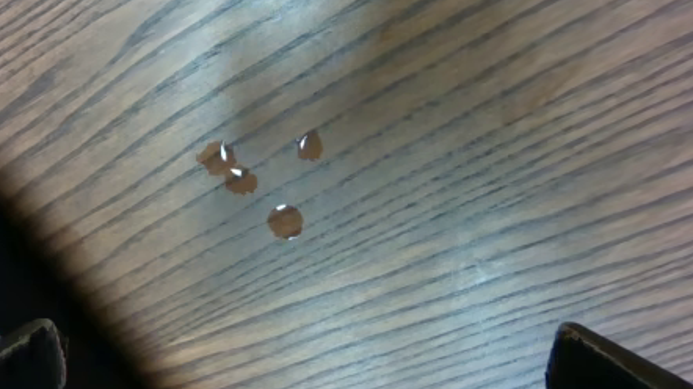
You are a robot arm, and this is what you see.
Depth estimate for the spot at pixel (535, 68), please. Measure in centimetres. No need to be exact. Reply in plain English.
The distance from the camera to the spot at pixel (535, 68) is 17 centimetres.
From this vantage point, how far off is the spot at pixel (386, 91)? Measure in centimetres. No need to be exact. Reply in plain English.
Measured from the camera, the spot at pixel (386, 91) is 17 centimetres away.
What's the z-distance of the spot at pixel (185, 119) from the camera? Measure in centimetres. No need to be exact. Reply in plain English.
From the lens, the spot at pixel (185, 119) is about 18 centimetres away.
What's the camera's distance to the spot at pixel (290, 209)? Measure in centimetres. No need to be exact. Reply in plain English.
The distance between the lens and the spot at pixel (290, 209) is 19 centimetres.
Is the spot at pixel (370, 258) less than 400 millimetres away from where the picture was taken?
Yes.
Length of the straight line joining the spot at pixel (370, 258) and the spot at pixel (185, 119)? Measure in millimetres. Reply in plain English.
Going straight from the spot at pixel (370, 258) to the spot at pixel (185, 119) covers 86 millimetres.
